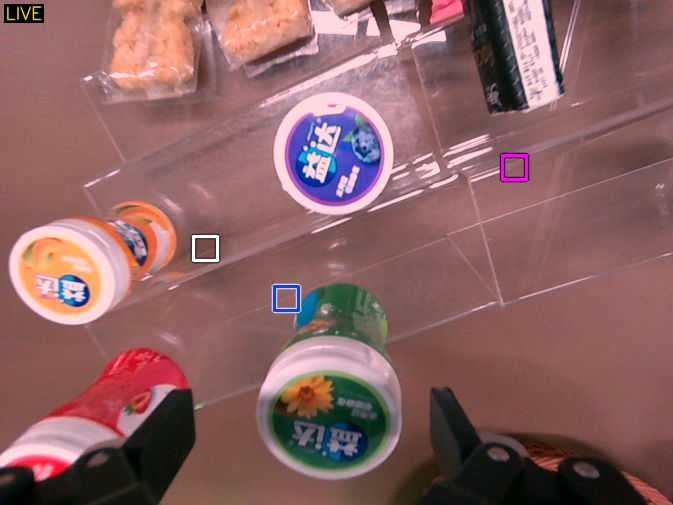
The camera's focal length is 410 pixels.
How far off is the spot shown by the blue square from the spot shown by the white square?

8.9 cm

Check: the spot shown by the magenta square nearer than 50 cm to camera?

Yes

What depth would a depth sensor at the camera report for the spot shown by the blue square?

38.7 cm

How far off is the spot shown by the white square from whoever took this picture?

38.1 cm

